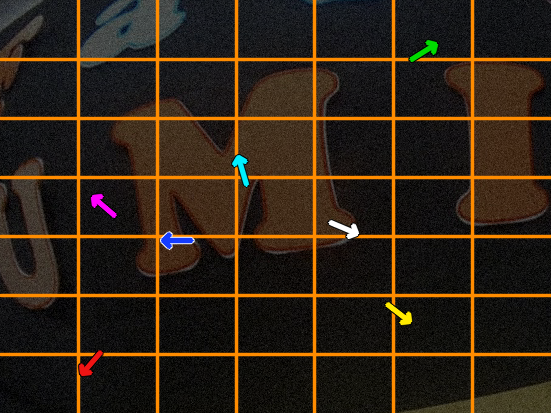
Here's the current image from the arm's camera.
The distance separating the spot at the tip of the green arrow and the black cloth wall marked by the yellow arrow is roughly 51.2 cm.
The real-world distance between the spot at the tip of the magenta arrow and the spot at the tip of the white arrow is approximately 45.6 cm.
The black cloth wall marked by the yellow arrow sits 56.9 cm from the camera.
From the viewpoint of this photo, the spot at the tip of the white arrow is 57.1 cm away.
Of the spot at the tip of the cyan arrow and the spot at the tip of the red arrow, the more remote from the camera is the spot at the tip of the red arrow.
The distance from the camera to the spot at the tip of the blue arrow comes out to 61.8 cm.
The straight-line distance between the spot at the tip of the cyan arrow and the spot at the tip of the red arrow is 56.9 cm.
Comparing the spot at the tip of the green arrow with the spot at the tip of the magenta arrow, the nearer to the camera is the spot at the tip of the green arrow.
